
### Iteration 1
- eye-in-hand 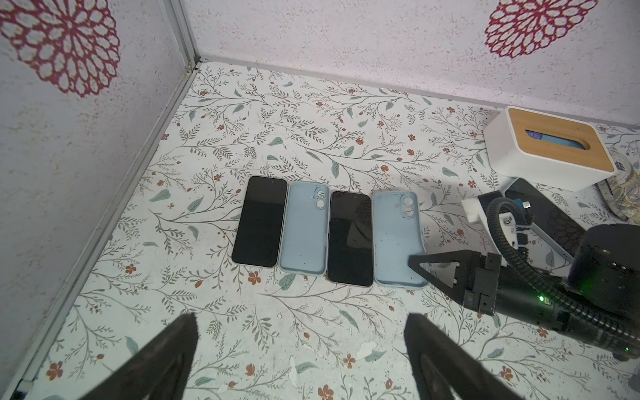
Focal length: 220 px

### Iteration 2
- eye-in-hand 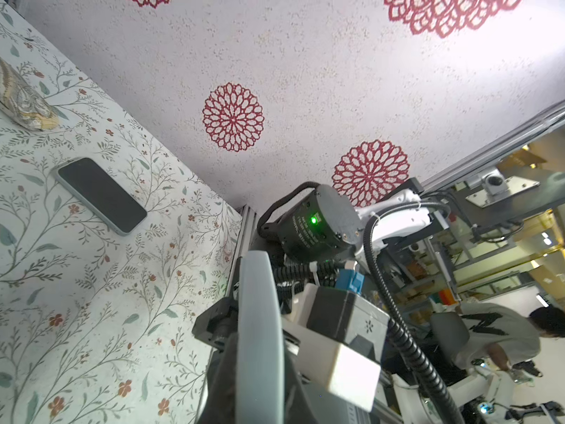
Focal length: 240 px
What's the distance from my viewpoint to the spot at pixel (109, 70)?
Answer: approximately 22.3 in
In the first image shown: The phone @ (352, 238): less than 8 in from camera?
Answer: no
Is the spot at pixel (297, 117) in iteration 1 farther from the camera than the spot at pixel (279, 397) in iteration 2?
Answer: yes
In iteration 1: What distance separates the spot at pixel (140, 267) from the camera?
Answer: approximately 12.9 in
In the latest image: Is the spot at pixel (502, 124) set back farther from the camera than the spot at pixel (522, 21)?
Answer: yes
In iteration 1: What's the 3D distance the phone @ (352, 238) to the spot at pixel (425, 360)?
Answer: approximately 10.8 in
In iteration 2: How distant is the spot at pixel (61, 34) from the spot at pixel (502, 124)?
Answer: approximately 43.1 in
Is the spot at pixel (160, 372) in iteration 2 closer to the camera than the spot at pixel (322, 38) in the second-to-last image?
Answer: yes
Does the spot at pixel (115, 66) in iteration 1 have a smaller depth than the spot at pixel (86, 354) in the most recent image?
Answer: no
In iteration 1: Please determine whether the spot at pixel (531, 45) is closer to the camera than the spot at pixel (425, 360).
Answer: no
